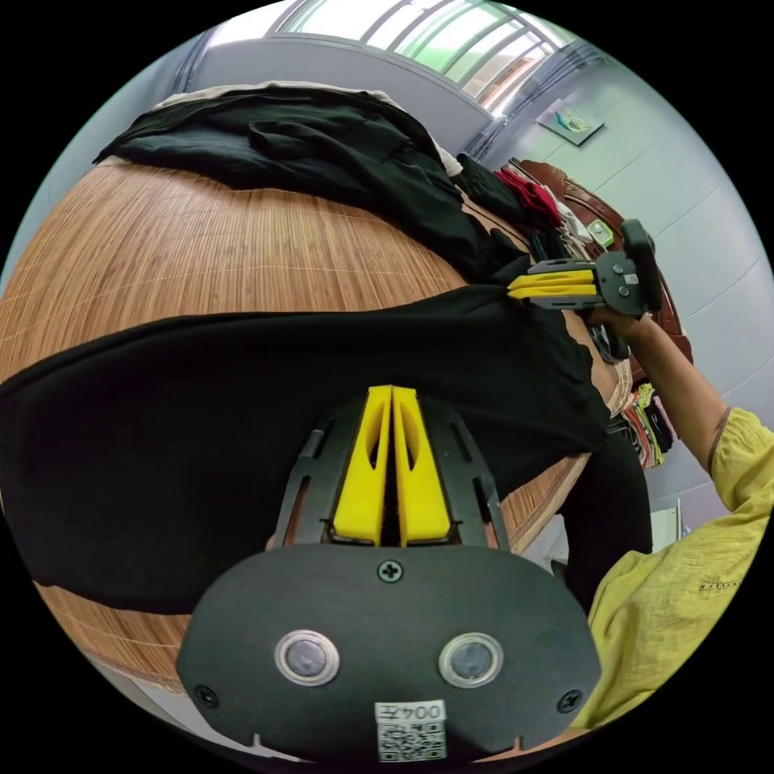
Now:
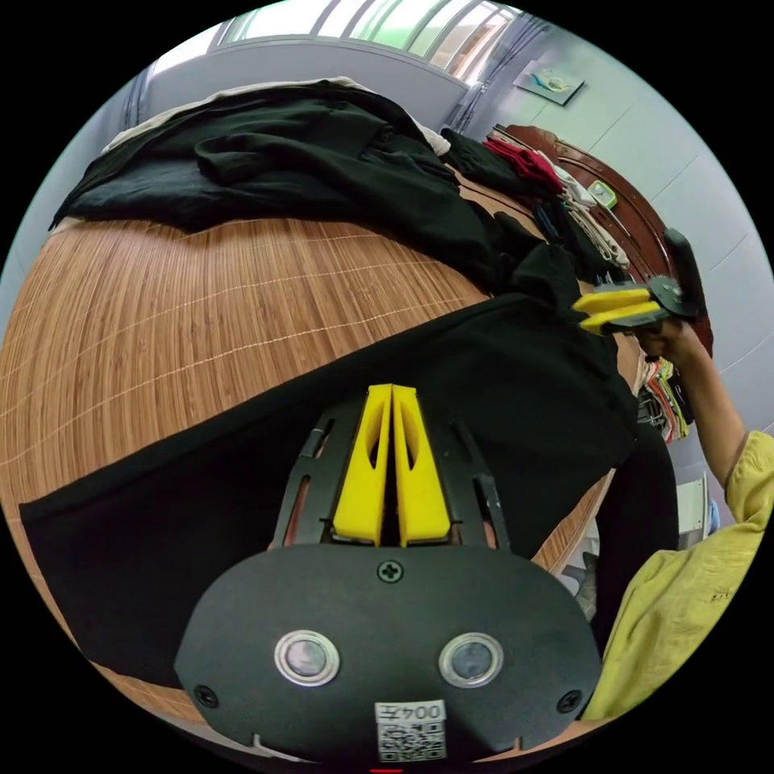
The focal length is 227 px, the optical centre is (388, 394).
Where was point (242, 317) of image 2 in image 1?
[272, 250]
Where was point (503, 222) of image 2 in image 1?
[496, 236]
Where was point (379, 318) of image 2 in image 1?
[379, 276]
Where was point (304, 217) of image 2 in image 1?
[330, 198]
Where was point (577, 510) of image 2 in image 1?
[546, 479]
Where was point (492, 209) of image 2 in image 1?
[489, 226]
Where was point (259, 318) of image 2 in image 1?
[285, 254]
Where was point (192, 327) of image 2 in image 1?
[229, 249]
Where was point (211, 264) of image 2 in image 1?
[251, 215]
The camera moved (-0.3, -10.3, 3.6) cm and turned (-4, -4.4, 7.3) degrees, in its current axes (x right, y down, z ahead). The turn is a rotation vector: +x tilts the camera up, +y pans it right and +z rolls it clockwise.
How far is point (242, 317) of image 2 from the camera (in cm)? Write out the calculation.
Same point in image 1: (272, 250)
Lens distortion: too large to triangulate
Estimated depth ≈ 20.5 cm
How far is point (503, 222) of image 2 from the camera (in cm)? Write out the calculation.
Same point in image 1: (496, 236)
Lens distortion: too large to triangulate
Estimated depth ≈ 44.7 cm
